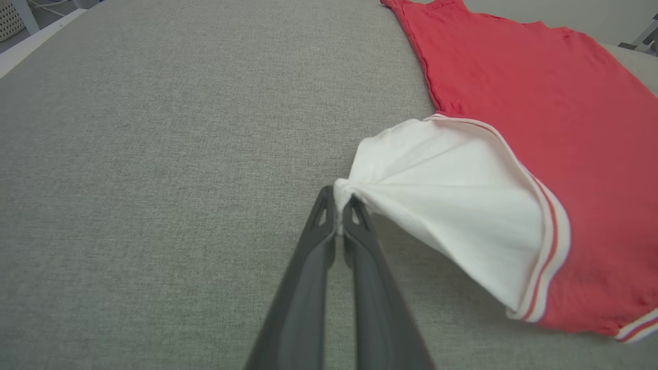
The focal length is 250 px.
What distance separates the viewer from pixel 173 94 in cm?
20.3

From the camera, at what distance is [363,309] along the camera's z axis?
0.061 meters

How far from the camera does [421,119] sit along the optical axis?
0.694 ft

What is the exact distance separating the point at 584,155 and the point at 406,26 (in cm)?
22.6

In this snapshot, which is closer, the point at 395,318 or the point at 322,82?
the point at 395,318

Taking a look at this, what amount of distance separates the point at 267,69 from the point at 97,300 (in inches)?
8.07

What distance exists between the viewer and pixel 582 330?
5.57 inches

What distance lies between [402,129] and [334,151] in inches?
1.97

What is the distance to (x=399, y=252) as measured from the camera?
0.506 feet

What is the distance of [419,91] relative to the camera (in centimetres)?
23.1

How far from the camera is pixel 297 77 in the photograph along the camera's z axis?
0.743 feet

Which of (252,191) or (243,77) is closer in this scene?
(252,191)

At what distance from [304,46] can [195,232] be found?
0.207 metres

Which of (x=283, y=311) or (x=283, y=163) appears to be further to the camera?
(x=283, y=163)

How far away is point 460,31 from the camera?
1.014 feet

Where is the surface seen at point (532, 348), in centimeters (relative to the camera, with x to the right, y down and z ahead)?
(11.7, 10.0, 13.7)

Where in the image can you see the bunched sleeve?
(452, 205)

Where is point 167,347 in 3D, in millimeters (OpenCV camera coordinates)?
(-81, 86, 120)
